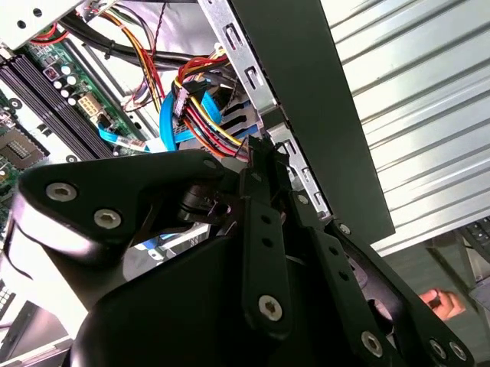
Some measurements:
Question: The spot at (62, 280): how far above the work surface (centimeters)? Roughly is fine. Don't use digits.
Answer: twenty-seven centimetres

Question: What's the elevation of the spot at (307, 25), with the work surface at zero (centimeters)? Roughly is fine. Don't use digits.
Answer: seventeen centimetres

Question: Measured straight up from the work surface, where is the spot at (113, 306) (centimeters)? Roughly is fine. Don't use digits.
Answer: twenty-eight centimetres

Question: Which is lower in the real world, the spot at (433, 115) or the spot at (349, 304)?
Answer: the spot at (433, 115)

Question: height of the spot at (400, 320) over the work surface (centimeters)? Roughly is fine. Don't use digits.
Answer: twenty-seven centimetres

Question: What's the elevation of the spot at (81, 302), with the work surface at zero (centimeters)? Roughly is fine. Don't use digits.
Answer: twenty-eight centimetres

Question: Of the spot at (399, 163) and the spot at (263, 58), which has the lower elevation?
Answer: the spot at (399, 163)

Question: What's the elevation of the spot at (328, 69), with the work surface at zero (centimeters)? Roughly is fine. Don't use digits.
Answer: seventeen centimetres

